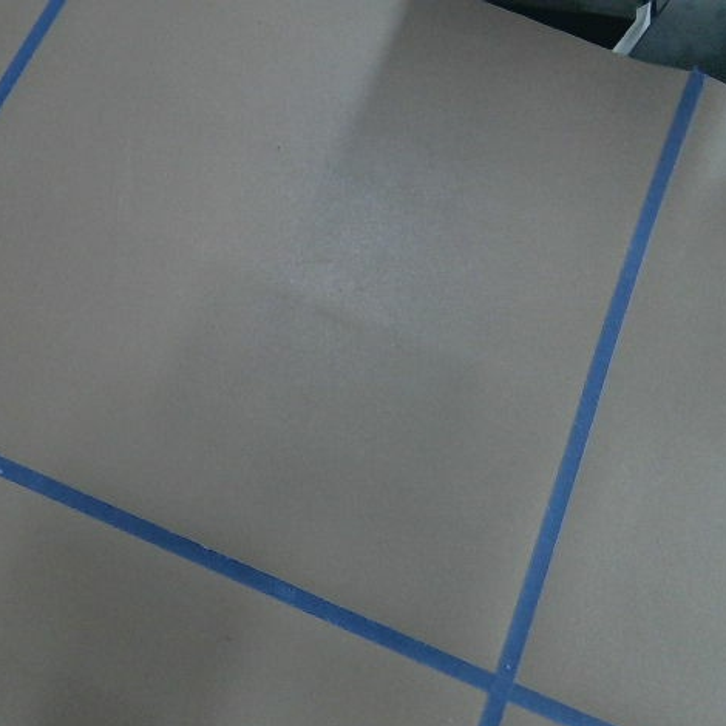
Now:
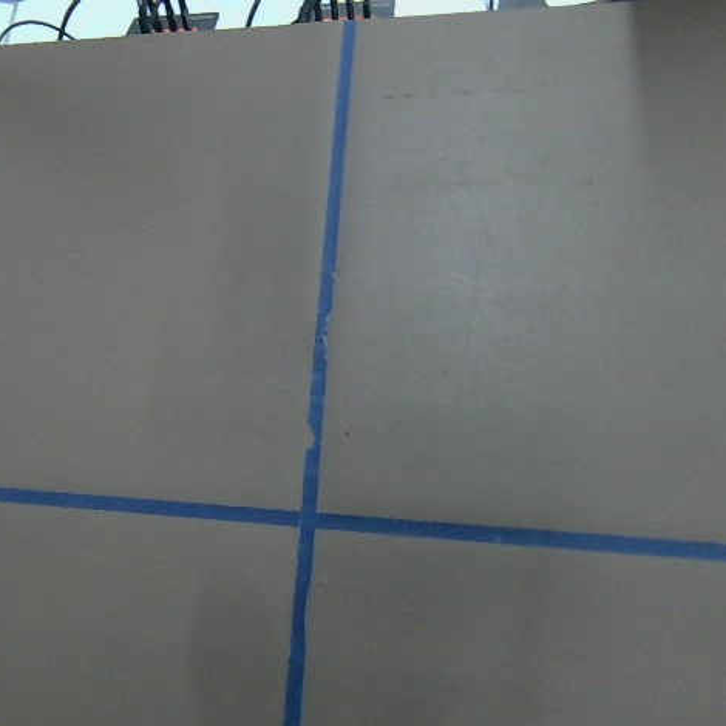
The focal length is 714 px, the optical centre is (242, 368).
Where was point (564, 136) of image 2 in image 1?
[281, 90]
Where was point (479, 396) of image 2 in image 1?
[58, 322]
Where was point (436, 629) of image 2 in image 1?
out of view
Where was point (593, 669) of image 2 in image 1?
[26, 626]
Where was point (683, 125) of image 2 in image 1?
[397, 127]
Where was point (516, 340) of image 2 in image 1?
[124, 280]
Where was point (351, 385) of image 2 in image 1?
out of view
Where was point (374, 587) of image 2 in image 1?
out of view
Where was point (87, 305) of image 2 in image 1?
out of view
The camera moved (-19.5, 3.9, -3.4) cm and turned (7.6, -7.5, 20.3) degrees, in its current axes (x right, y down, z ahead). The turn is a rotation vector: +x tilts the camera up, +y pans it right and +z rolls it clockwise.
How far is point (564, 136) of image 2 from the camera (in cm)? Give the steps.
Match in image 1: (281, 90)
Lens distortion: small
With the camera's turn undone = (281, 90) rotated by (-7.6, 7.5, -20.3) degrees = (291, 179)
Parallax in x = 291 - 564 = -273 px
Pixels from centre = 291 - 242 = 49 px
Depth = (focal length × move right - pixels from centre × move ahead) / parallax = (714 × (-19.5) - 49 × (-3.4)) / (-273) = (-13923 - (-166.6)) / (-273) = -13756.4 / (-273) = 50.4 cm
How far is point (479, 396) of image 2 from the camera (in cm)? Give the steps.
Match in image 1: (58, 322)
Lens distortion: small
With the camera's turn undone = (58, 322) rotated by (-7.6, 7.5, -20.3) degrees = (165, 464)
Parallax in x = 165 - 479 = -314 px
Pixels from centre = 165 - 242 = -77 px
Depth = (focal length × move right - pixels from centre × move ahead) / parallax = (714 × (-19.5) - (-77) × (-3.4)) / (-314) = (-13923 - 261.8) / (-314) = -14184.8 / (-314) = 45.2 cm
